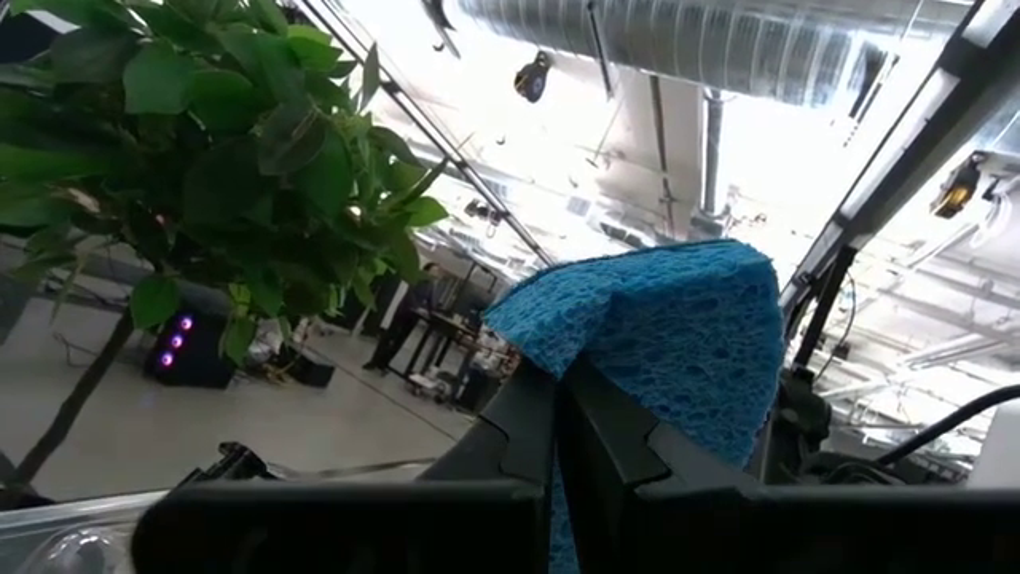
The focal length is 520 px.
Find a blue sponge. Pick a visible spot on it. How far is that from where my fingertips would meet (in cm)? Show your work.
Where the fingertips would meet: at (561, 382), depth ≈ 11.0 cm
Blue sponge: at (666, 310), depth ≈ 10.6 cm
Ahead = object depth − fingertip depth = 10.6 − 11.0 = -0.4 cm
Right of the fingertips ≈ 2.1 cm
Down from the fingertips ≈ -1.5 cm
Total distance = √(ahead² + right² + down²) = √((-0.4)² + 2.1² + (-1.5)²) = 2.6 cm
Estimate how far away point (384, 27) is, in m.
3.325
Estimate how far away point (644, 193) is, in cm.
404.9
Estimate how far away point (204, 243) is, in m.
0.232
